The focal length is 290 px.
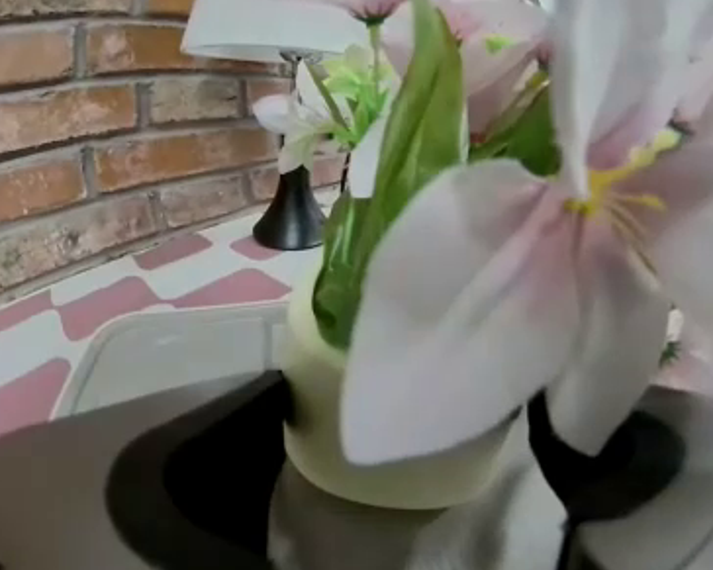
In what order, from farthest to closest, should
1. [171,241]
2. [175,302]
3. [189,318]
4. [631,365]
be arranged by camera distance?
[171,241] → [175,302] → [189,318] → [631,365]

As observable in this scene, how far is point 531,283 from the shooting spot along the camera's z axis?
61 millimetres

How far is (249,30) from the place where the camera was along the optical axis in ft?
0.479

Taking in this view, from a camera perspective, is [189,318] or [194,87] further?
[194,87]

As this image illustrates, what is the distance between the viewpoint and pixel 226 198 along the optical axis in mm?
346

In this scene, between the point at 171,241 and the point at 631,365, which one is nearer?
the point at 631,365

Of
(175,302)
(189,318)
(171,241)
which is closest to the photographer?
(189,318)

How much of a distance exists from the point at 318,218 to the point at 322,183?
162 mm

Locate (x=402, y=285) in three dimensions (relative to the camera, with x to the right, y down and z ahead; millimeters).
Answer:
(10, 0, 64)

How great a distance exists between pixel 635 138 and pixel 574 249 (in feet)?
0.111

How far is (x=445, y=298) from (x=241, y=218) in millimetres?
359

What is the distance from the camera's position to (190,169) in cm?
29.8

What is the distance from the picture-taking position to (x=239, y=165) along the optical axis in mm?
341

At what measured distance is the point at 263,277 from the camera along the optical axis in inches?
10.64

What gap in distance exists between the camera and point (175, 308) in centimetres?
22.7

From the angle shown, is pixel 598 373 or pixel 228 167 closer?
pixel 598 373

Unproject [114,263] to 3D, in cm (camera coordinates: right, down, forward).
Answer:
(-25.1, -1.3, 26.6)

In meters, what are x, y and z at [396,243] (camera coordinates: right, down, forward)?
(0.009, -0.009, 0.062)

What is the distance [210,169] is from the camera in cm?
31.5

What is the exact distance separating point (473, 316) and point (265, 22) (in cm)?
21.3

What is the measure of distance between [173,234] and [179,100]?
0.147 m

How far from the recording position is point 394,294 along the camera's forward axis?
0.065 meters
